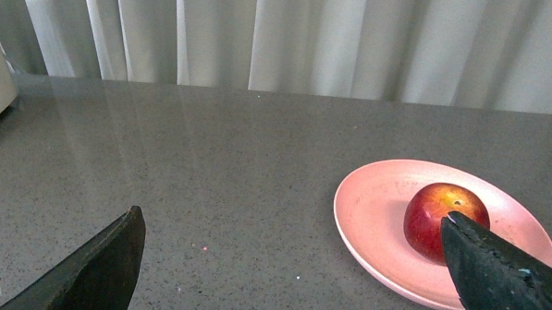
Which way should I jog the tool to line it up with the apple, left or right?
1) right
2) left
-> 1
The plate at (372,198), relative to the gripper: left side or right side?
1) right
2) left
-> 1
Tell me the along-axis distance from the gripper's tips to the plate.
1) 30 centimeters
2) 15 centimeters
-> 1
How far in front of the tool tip does the apple sit along the tool axis, ignoring sideways offset?
1) 14 centimeters
2) 21 centimeters
-> 2
